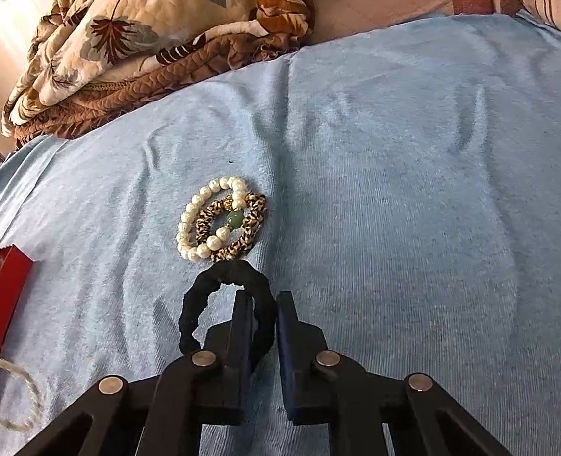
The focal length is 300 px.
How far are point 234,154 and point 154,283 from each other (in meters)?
0.130

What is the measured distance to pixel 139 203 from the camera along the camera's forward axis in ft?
0.845

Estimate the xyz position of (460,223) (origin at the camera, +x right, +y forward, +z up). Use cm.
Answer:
(10.3, 15.0, 0.2)

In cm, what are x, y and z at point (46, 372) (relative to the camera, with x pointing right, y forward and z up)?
(-18.4, 16.5, -11.8)

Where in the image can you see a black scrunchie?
[210, 289]

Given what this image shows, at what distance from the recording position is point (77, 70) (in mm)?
377

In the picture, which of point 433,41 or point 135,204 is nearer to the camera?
point 135,204

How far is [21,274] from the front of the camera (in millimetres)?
248

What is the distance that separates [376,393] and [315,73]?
32.5 centimetres

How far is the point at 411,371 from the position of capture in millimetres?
115

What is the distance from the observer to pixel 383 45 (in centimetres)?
31.4

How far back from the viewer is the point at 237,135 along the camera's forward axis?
0.273m

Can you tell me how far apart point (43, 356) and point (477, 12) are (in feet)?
2.391

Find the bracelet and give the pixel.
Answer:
(12, 392)

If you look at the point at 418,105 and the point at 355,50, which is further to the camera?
the point at 355,50

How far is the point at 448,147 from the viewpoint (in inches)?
7.25

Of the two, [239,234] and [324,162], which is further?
[324,162]

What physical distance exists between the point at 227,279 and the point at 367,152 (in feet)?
0.457

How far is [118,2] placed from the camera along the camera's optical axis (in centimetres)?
31.0
